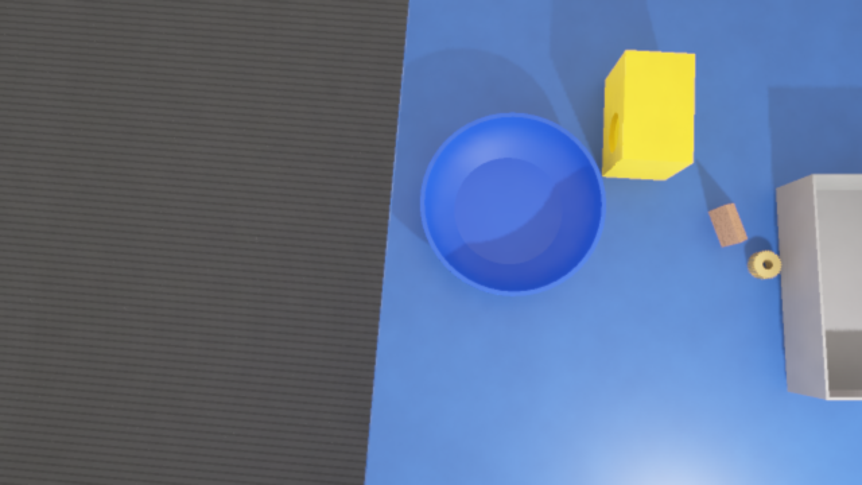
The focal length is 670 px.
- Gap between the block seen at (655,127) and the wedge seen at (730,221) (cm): 6.4 centimetres
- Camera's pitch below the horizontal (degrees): 83°
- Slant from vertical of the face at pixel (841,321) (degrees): 90°
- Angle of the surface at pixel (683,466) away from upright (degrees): 90°
